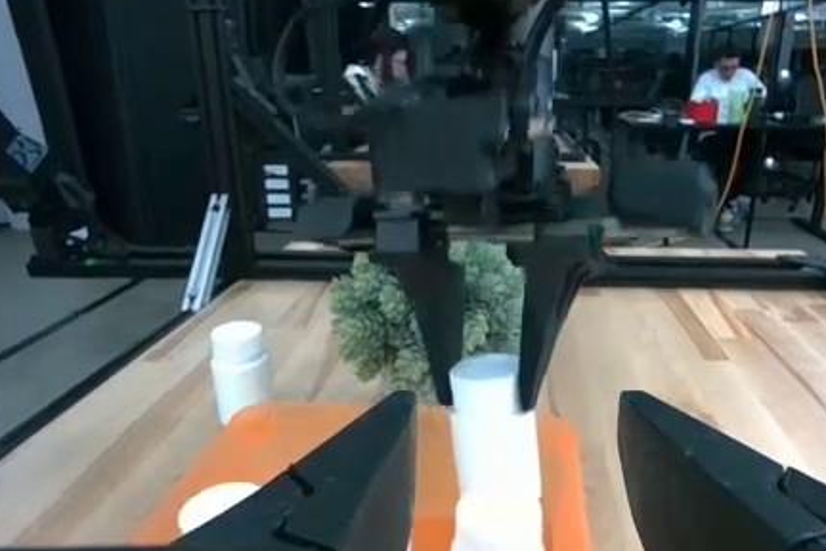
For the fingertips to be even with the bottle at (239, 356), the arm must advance 11.9 inches.
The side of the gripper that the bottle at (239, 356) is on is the left.
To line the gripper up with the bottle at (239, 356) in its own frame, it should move 6.8 inches to the left and 4.7 inches down.
